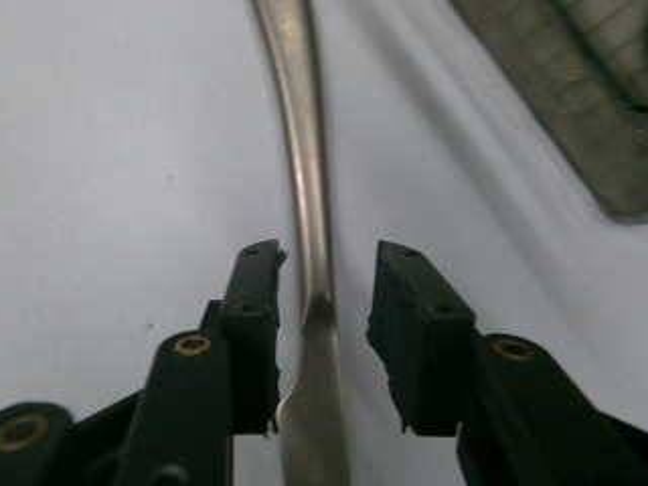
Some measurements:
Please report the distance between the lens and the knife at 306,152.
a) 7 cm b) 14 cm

b

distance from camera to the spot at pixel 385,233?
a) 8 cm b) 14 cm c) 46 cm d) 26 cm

b

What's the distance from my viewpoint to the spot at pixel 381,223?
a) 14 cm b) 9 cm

a

